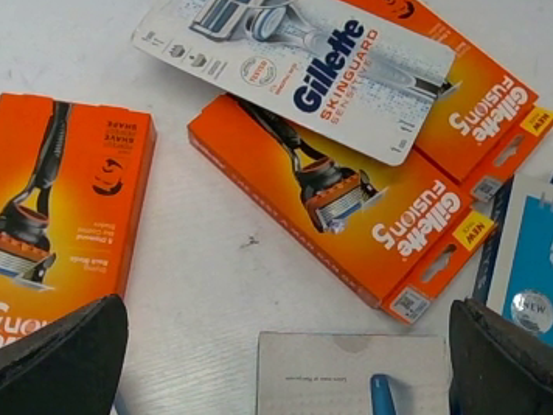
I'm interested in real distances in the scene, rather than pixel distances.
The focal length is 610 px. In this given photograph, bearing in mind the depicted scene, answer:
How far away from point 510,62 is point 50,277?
37.5 centimetres

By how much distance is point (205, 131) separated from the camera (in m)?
0.41

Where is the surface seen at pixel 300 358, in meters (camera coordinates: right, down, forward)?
(0.014, 0.087, 0.350)

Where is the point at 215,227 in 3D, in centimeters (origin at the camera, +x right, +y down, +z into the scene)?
(-4.1, 1.4, 41.5)

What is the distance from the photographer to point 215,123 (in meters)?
0.42

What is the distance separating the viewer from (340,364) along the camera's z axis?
0.35 metres

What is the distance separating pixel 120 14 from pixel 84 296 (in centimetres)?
22.6

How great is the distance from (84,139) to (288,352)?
191 millimetres

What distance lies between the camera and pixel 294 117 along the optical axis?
15.53 inches

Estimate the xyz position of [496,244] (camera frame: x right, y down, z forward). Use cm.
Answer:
(14.4, 2.4, 39.2)

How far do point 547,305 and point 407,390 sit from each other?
0.350 ft

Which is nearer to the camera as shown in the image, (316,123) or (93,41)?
(316,123)

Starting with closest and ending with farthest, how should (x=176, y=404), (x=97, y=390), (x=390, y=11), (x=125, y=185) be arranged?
(x=97, y=390) < (x=176, y=404) < (x=125, y=185) < (x=390, y=11)

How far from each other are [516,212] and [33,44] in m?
0.36

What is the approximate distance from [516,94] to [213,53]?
21.9 centimetres

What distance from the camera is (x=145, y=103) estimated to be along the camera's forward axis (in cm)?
44.8

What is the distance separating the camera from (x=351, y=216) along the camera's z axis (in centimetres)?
39.7

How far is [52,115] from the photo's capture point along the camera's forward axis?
0.41m

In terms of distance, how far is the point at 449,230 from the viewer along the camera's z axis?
40.6 cm

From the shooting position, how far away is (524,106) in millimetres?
436

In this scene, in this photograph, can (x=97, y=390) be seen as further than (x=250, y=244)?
No

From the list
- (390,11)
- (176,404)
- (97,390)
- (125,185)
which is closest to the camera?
(97,390)

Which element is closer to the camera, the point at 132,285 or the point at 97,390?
the point at 97,390
